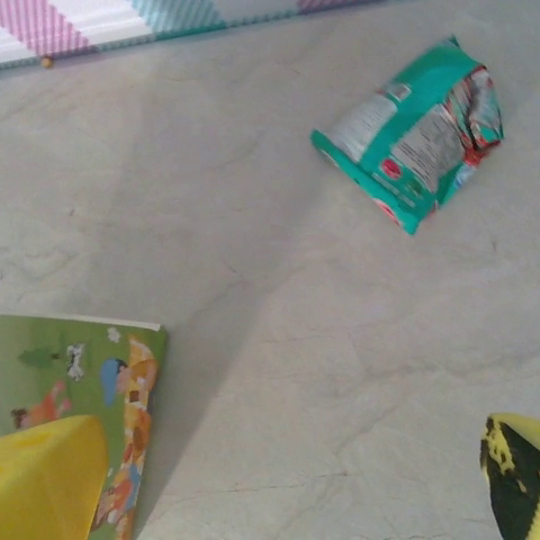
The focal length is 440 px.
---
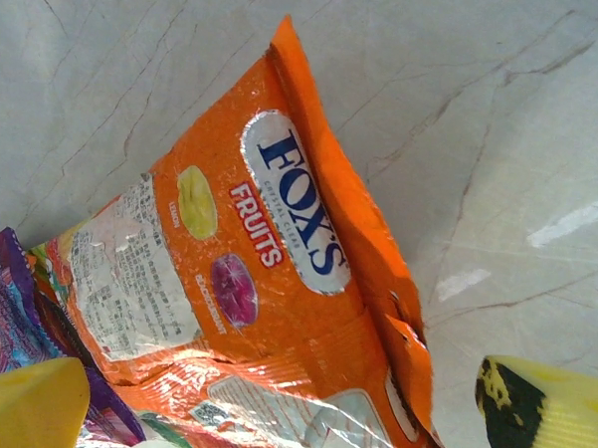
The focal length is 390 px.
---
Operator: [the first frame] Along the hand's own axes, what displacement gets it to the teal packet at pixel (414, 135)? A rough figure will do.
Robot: right: 4 inches; up: 1 inch; forward: 11 inches
